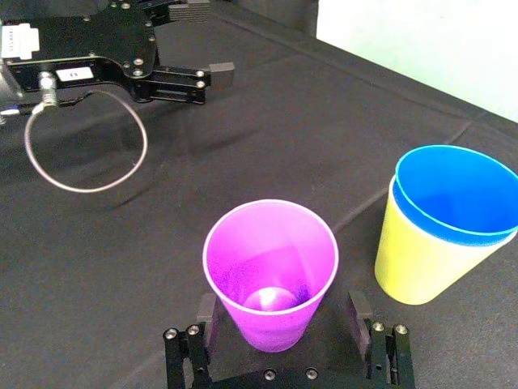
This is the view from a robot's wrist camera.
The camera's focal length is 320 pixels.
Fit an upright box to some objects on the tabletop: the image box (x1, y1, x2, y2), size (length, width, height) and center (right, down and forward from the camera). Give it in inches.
- purple plastic cup: [203, 199, 338, 353]; [2.4, 2.3, 3.2]; [0.3, 2.2, 7.1] in

